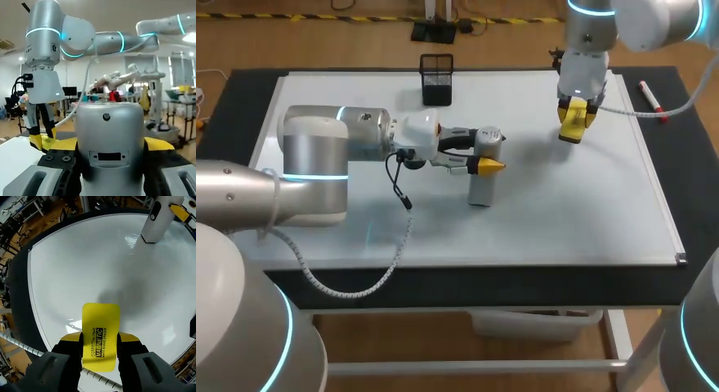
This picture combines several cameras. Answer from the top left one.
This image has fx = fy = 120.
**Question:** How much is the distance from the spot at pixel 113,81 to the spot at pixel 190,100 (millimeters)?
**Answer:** 1423 mm

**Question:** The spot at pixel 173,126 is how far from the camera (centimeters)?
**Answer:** 175.9 cm

